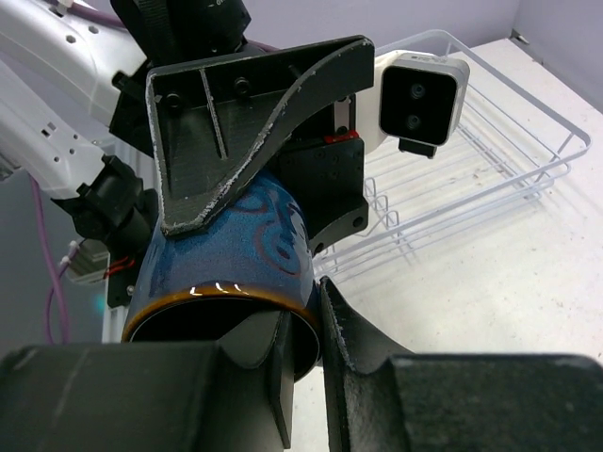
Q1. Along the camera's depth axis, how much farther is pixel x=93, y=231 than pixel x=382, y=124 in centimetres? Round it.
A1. About 24 cm further away.

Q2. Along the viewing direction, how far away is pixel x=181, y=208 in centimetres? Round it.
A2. Around 12 cm.

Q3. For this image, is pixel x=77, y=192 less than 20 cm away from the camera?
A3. no

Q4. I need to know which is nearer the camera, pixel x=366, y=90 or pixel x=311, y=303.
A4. Pixel x=311, y=303 sits closer.

